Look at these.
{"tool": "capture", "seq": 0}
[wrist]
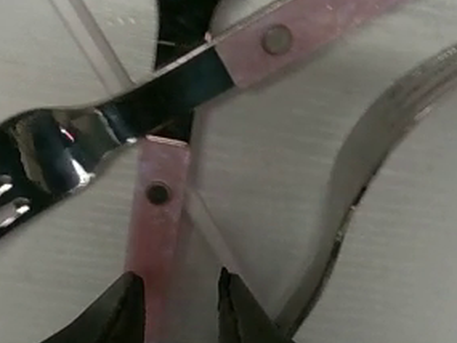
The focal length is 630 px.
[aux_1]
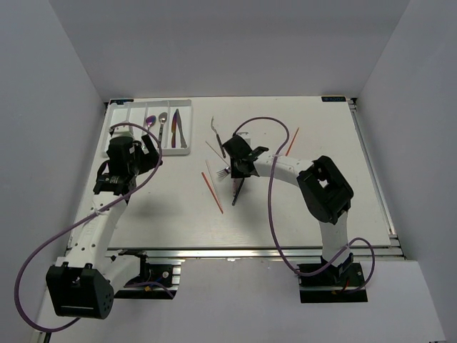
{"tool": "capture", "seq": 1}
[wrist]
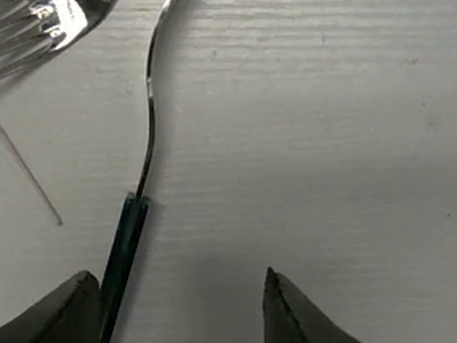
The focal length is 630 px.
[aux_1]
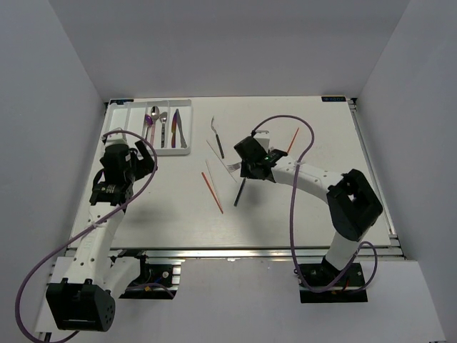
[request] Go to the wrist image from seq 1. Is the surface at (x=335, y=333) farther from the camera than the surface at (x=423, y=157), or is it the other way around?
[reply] The surface at (x=423, y=157) is more distant.
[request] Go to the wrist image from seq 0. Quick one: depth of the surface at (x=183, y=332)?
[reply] Roughly 16.6 cm.
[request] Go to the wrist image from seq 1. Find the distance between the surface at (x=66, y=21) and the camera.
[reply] 20.8 cm.
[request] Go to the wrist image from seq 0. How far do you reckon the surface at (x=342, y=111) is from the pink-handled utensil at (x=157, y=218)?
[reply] Best guess: 5.0 cm.
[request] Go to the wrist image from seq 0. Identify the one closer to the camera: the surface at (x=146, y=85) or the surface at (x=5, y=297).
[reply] That's the surface at (x=146, y=85).
